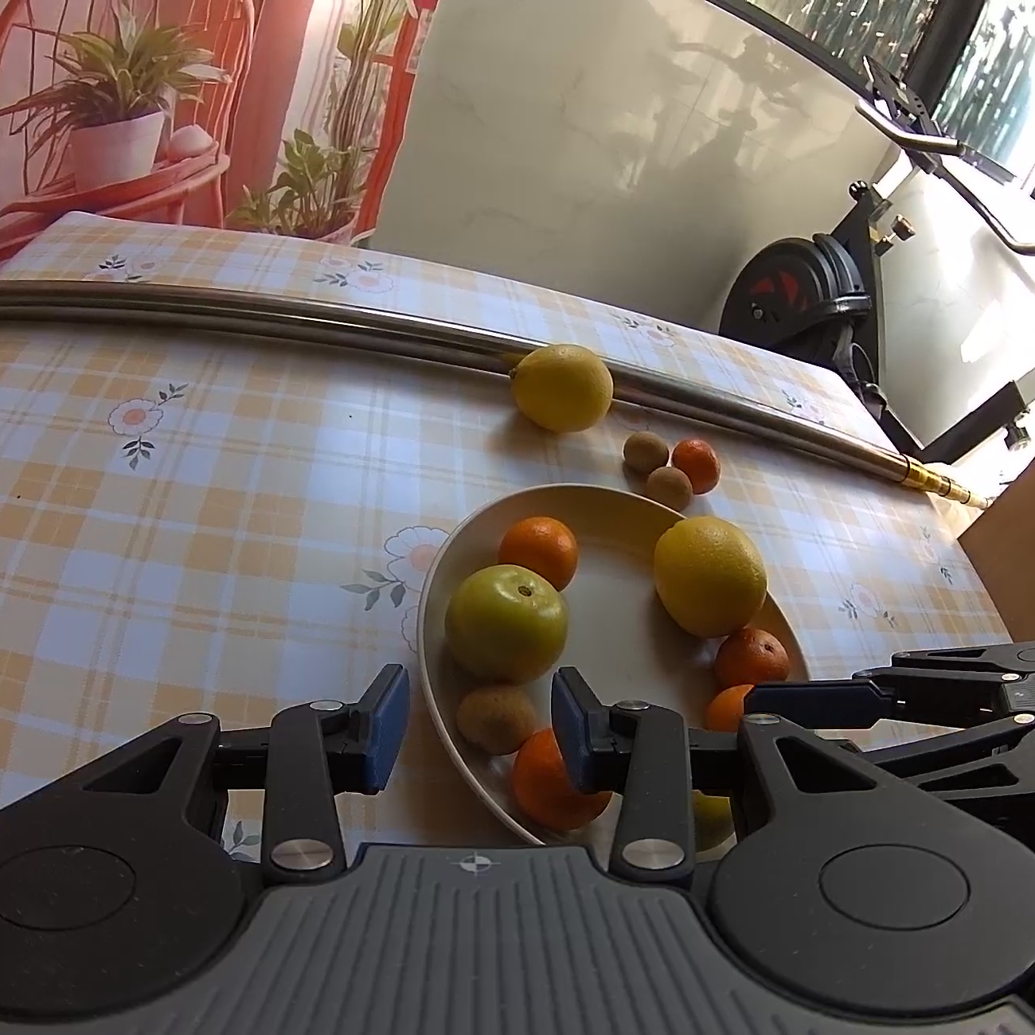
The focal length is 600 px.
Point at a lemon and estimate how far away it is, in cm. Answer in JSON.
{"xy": [560, 386], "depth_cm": 33.7}
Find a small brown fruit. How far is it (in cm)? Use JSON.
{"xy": [494, 716], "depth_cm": 20.9}
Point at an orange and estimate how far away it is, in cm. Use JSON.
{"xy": [543, 788], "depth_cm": 18.9}
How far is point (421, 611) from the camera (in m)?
0.225
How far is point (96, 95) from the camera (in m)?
0.411
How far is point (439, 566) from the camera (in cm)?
24.2
